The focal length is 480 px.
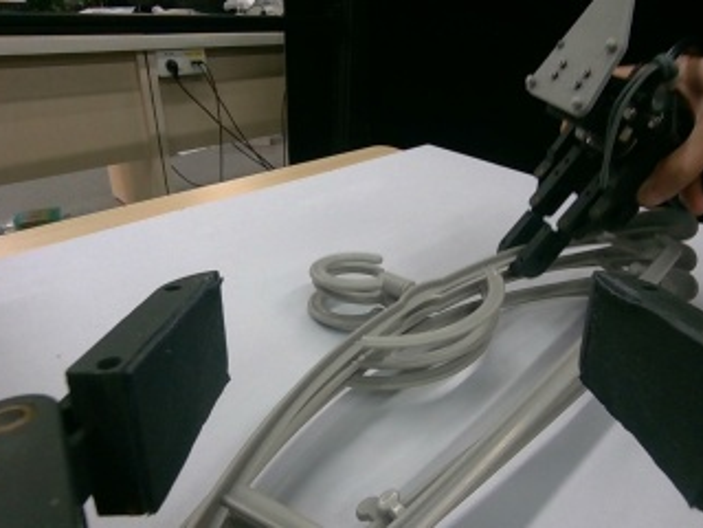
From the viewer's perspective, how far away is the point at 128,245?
42.3 cm

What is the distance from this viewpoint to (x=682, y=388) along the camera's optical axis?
73 mm

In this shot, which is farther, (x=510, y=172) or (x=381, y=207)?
(x=510, y=172)

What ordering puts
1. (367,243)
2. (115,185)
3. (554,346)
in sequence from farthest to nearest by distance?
(115,185)
(367,243)
(554,346)

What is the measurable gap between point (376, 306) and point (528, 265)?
107mm

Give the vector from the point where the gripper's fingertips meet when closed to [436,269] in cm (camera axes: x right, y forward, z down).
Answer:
(5.9, 29.4, -0.2)

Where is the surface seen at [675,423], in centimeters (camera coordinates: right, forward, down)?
(5.2, 7.4, 2.5)

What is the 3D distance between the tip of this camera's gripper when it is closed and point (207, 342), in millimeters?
47

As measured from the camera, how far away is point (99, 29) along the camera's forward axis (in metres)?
1.019

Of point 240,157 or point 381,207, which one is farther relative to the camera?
point 240,157

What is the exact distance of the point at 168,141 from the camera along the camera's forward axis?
169.6 cm

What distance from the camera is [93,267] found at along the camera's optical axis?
0.389 metres

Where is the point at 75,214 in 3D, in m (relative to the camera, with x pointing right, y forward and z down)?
(-1.127, 1.963, -0.202)

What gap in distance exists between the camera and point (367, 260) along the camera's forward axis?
0.358m

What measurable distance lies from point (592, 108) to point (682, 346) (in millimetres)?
242

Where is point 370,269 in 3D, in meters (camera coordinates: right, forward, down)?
(0.014, 0.355, 0.004)

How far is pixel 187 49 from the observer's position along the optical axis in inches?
62.79

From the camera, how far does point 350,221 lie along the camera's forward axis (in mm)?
482

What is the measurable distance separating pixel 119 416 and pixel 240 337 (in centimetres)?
25.6

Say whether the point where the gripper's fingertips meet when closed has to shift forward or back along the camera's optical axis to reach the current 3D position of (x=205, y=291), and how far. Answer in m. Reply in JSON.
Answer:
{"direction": "back", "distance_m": 0.021}

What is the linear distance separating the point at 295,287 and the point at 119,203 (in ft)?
6.503

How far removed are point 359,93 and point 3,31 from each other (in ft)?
2.963

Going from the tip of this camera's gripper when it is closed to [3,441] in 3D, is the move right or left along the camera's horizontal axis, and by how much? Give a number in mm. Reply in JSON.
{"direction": "left", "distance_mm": 56}

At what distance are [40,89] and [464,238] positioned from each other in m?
1.466

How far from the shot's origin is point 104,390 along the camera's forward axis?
65 millimetres

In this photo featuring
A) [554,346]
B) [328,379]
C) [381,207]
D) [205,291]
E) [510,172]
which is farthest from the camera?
[510,172]

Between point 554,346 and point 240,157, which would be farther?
point 240,157
